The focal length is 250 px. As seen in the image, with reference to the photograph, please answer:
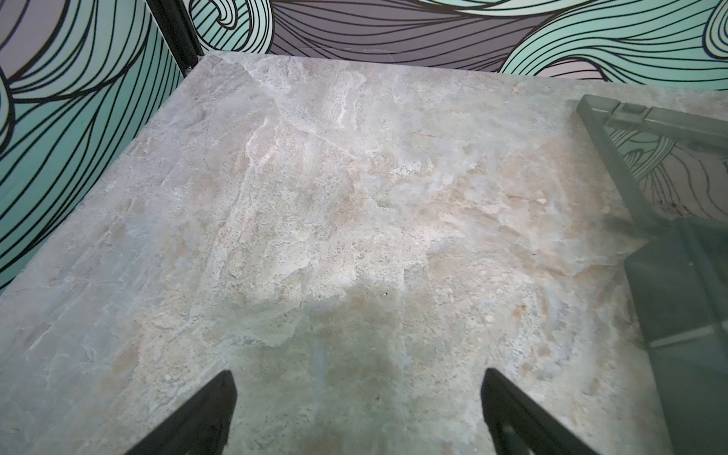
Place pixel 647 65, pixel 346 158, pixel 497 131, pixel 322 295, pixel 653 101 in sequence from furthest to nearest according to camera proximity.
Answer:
pixel 647 65
pixel 653 101
pixel 497 131
pixel 346 158
pixel 322 295

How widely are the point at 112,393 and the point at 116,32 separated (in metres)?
0.352

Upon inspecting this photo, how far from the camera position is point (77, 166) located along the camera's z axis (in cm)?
25.8

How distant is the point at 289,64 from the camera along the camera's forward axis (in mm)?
339

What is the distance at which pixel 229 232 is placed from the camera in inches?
7.82

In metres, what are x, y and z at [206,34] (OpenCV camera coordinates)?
(-0.217, -0.267, 0.365)

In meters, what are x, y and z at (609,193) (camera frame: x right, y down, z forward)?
(0.228, -0.035, 0.231)

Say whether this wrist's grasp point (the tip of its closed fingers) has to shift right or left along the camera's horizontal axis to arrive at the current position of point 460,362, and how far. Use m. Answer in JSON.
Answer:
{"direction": "right", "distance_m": 0.063}

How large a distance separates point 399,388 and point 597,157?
0.288m

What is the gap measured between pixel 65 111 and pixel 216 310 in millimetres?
257

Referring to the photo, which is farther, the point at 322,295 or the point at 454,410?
the point at 322,295

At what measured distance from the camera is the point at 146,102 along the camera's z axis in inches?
12.86

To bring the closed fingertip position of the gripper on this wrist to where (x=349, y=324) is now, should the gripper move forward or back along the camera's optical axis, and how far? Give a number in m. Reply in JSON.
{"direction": "forward", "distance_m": 0.070}

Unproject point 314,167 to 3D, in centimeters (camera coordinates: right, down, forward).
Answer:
(-4.1, -5.8, 23.8)

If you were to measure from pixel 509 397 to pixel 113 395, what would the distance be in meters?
0.195

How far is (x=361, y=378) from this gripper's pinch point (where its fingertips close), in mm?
61

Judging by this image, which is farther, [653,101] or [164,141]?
[653,101]

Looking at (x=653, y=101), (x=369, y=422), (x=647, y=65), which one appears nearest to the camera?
(x=369, y=422)

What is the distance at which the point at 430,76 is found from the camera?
33.3 centimetres

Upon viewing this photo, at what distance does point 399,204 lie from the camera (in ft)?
0.715

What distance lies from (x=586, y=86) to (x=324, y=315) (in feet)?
1.400

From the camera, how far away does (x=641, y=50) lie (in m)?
0.336

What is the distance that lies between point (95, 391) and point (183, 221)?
0.110 metres

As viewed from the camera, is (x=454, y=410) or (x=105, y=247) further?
(x=105, y=247)

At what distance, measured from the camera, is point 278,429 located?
13.5 cm

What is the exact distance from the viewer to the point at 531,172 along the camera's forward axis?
242mm

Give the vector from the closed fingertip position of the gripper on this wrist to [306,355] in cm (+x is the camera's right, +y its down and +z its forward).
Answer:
(-3.0, 1.7, 6.0)
